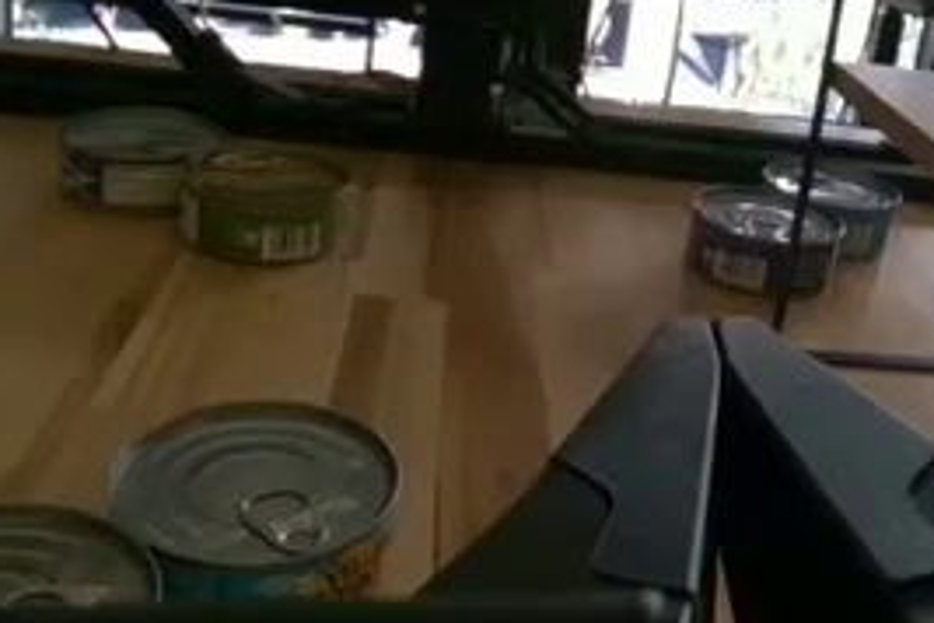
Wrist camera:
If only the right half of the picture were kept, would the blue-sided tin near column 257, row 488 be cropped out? yes
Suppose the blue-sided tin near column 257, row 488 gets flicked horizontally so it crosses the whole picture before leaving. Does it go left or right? right
